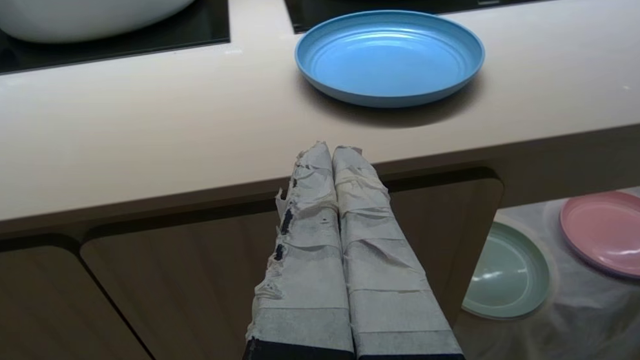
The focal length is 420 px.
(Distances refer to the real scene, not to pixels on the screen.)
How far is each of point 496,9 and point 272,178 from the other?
42.8 cm

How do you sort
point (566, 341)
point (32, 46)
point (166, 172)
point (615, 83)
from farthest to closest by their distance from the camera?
1. point (566, 341)
2. point (32, 46)
3. point (615, 83)
4. point (166, 172)

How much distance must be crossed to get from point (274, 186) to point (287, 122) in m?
0.081

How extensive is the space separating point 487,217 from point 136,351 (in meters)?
0.433

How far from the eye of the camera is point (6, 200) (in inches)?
13.80

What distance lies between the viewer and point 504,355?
710 mm

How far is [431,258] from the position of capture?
0.464m

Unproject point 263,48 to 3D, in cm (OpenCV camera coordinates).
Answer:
(-7.2, -16.5, 52.7)

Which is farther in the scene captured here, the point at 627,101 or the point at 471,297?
the point at 471,297

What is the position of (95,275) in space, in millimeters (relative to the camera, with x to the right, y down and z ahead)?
(-217, 92, 390)

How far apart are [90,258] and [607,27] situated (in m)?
0.636

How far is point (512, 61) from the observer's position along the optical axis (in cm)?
47.6

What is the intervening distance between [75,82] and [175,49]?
5.08 inches

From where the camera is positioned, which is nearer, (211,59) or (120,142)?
(120,142)

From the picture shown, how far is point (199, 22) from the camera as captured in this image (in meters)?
0.598

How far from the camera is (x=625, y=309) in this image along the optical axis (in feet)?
2.385

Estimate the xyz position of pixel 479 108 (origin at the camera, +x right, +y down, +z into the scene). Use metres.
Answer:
(0.153, -0.069, 0.413)

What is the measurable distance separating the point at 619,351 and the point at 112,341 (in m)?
0.808

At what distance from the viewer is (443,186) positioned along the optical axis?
38.9cm

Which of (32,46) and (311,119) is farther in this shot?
(32,46)

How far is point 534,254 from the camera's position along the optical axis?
29.91 inches

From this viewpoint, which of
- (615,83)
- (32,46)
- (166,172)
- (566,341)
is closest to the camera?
(166,172)

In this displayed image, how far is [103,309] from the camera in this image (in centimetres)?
42.8
